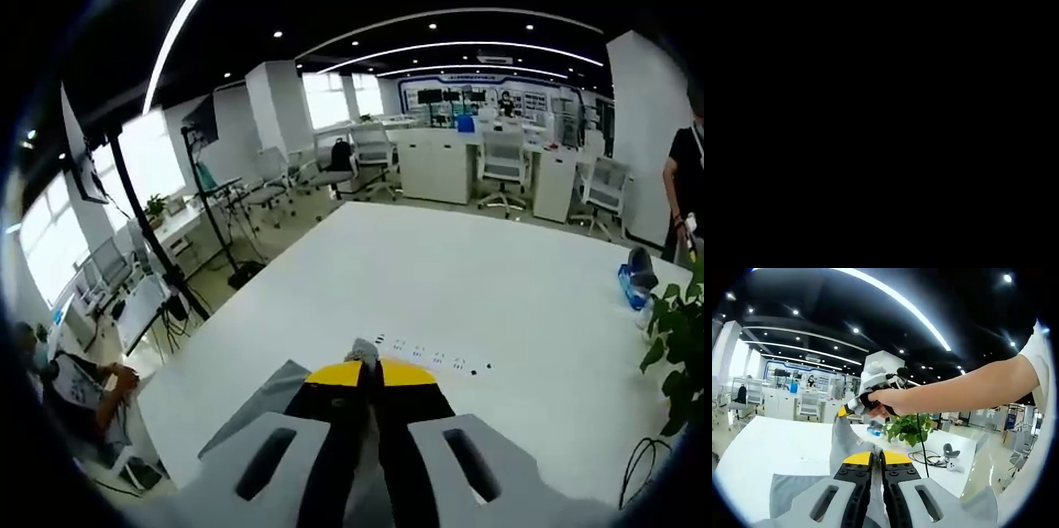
The potted plant at (907,427) — depth in m? 0.81
The surface at (862,330) — depth in m? 2.80
The surface at (853,312) — depth in m? 2.07
The surface at (825,419) — depth in m? 2.59
The surface at (858,331) — depth in m? 2.83
